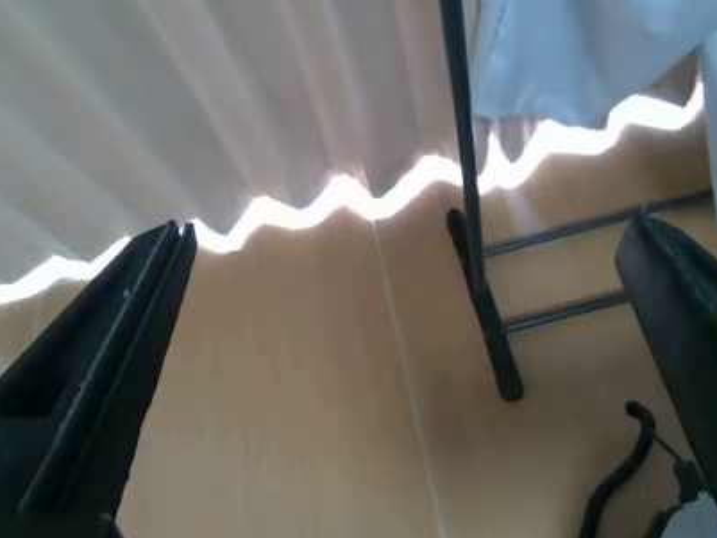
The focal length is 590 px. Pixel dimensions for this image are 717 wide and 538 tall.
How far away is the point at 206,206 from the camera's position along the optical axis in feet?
3.793

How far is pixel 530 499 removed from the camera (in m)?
0.887

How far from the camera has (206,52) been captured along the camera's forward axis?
0.851 m

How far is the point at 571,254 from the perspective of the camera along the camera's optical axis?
106.9cm

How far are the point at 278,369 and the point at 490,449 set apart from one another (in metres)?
0.412

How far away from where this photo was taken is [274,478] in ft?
3.248

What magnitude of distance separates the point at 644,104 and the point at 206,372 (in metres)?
1.004

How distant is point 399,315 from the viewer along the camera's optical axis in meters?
1.090

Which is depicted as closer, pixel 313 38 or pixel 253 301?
pixel 313 38

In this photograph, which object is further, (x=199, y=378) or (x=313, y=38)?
(x=199, y=378)

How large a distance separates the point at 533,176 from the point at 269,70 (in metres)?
0.573

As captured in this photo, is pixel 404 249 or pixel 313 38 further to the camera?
pixel 404 249

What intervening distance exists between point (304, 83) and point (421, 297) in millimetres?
442

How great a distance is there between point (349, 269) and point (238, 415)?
0.351 m

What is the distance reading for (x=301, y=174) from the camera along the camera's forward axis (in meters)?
1.130

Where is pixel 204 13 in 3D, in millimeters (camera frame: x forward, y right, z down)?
(795, -212, -354)

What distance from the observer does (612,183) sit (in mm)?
1119

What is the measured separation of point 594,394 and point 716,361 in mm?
848

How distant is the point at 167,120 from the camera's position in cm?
94.9

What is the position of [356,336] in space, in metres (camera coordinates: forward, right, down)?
(1.086, -0.003, 0.126)

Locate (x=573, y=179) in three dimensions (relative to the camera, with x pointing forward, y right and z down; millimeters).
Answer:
(1139, 424, -178)
